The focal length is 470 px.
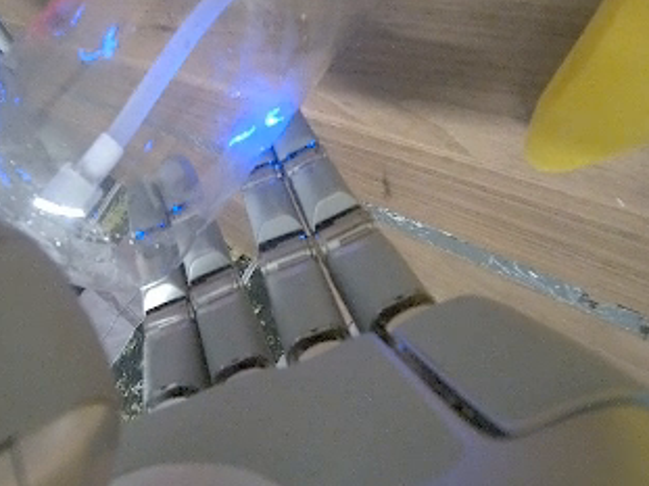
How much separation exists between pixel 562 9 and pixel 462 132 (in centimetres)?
6.7

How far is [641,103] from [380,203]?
18.3cm

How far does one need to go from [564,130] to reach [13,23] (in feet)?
1.974

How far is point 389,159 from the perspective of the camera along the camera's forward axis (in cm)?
27.1

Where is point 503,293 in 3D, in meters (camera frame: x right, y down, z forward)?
(0.103, 0.028, 0.305)

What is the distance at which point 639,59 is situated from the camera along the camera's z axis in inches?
4.90

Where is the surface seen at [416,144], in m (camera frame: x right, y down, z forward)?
(0.043, -0.044, 0.248)

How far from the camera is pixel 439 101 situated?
8.49 inches

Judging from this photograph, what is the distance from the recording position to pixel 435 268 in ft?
1.103

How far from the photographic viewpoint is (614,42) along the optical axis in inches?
4.90

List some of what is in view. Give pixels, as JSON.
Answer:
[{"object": "clear bottle", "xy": [201, 3]}]

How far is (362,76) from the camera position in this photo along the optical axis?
9.11 inches

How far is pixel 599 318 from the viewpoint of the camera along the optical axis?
269 mm

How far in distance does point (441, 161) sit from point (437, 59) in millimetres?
57

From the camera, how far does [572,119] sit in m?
0.148
